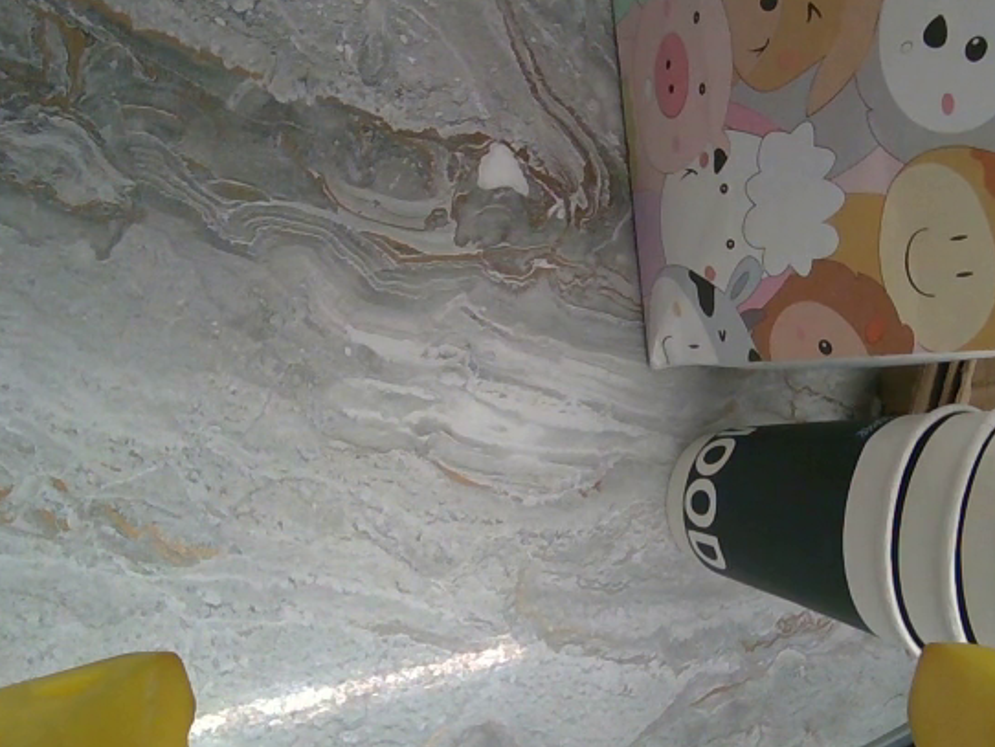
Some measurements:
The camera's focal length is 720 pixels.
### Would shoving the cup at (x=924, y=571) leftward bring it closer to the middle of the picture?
yes

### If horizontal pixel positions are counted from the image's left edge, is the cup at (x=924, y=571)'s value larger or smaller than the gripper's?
larger

